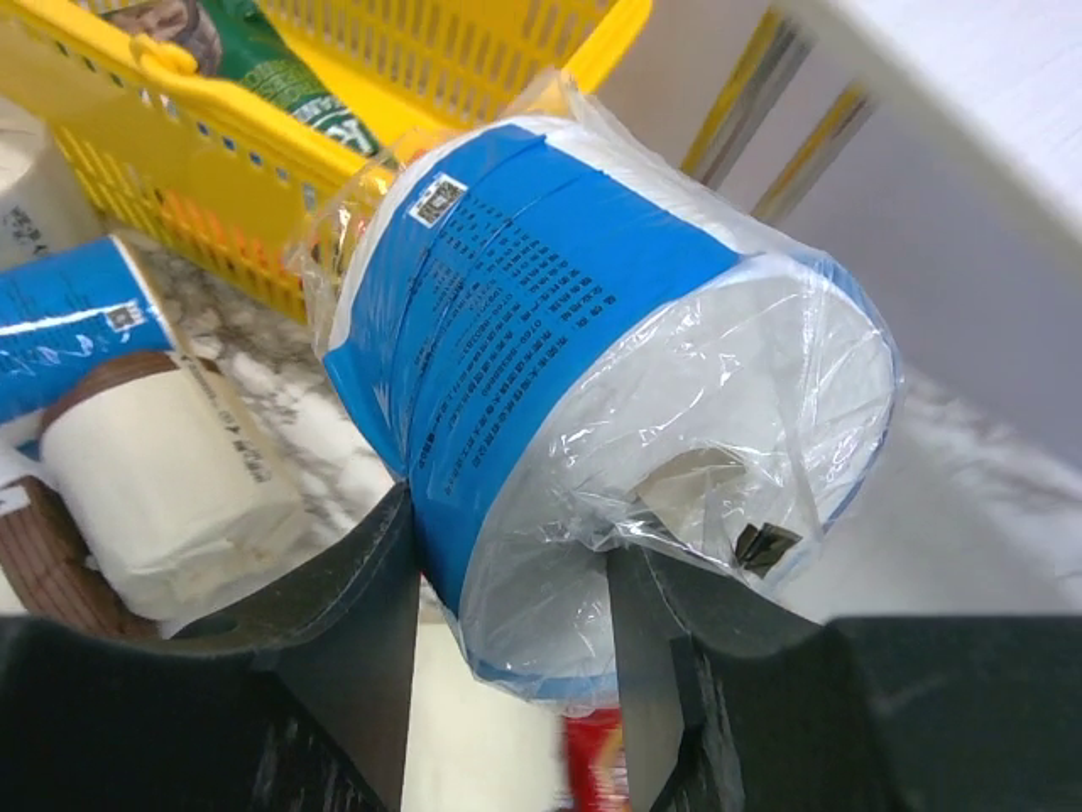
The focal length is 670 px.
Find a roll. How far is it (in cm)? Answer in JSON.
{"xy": [592, 359], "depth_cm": 10.3}
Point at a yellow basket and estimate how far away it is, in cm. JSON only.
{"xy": [178, 153], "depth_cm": 35.6}
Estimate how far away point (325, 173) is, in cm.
28.5
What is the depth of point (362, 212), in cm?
17.8
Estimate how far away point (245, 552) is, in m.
0.365
